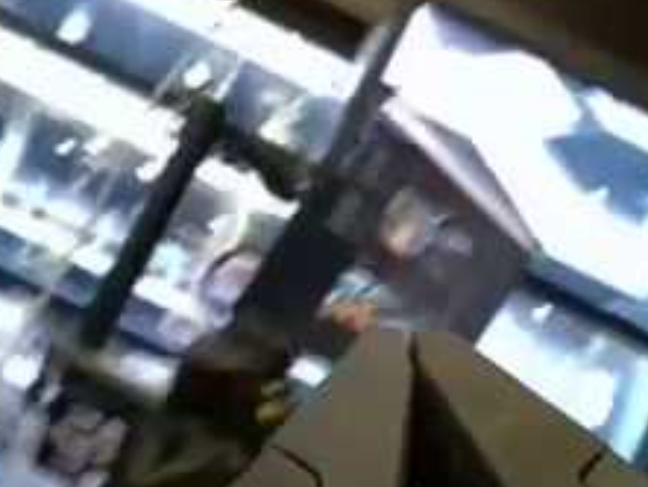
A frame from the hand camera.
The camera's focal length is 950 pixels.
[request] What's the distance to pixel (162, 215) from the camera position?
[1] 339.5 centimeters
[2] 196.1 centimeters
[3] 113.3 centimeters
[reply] 3
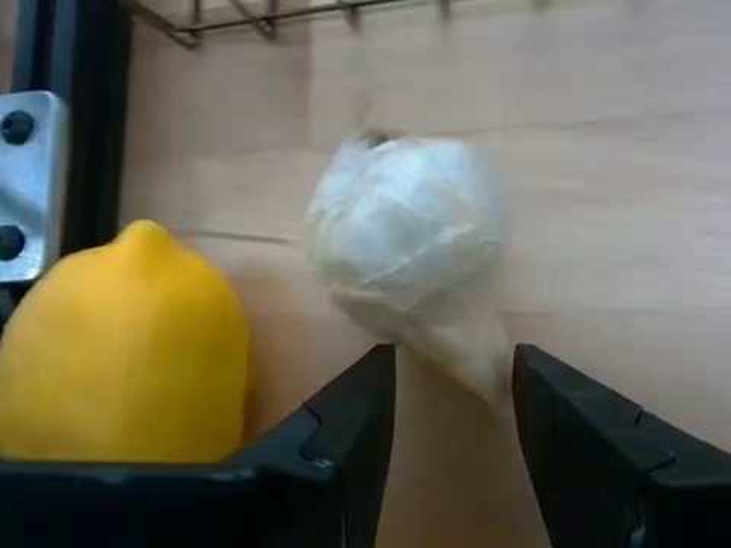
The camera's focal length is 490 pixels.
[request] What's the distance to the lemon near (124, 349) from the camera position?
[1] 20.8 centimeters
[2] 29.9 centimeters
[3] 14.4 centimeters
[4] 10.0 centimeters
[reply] 4
